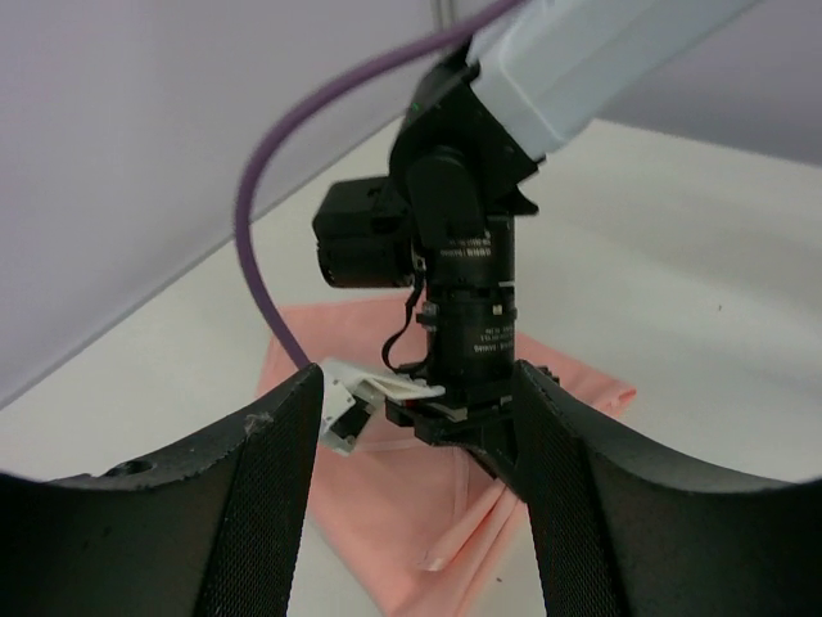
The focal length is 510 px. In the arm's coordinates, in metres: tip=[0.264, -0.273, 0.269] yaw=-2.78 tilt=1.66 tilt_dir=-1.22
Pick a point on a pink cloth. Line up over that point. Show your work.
Pink cloth: at (420, 523)
Going straight down, the gripper lands at: (487, 607)
Offset right in the image ≈ -0.044 m
Offset up in the image ≈ 0.056 m
Image right, in the arm's axes = (cos(yaw), sin(yaw)) = (cos(-2.78), sin(-2.78)) = (-0.935, -0.354)
Image up, in the arm's axes = (-sin(yaw), cos(yaw)) = (0.354, -0.935)
Move = offset right × image right + offset up × image up = -0.044 × (-0.935, -0.354) + 0.056 × (0.354, -0.935) = (0.061, -0.037) m
New position = tip + move = (0.264, -0.273) + (0.061, -0.037) = (0.325, -0.310) m
Distance to move = √(0.061² + (-0.037)²) = 0.071 m
Lined up already (within 0.02 m)? 0.071 ≥ 0.02, so no
